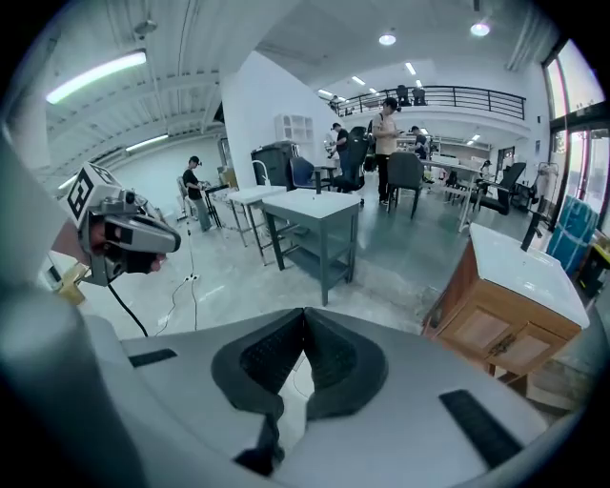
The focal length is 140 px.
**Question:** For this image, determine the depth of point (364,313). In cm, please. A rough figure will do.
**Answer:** 99 centimeters

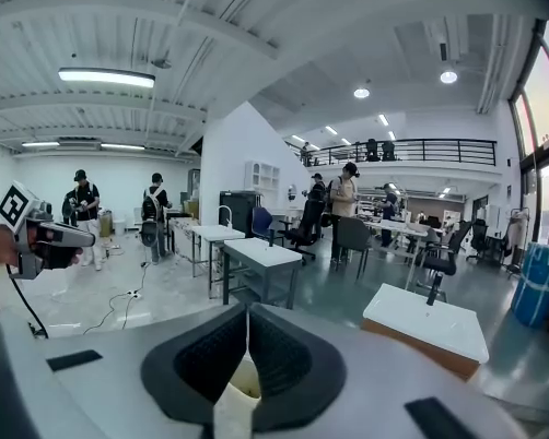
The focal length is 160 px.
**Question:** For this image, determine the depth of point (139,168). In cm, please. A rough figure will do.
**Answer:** 415 centimeters

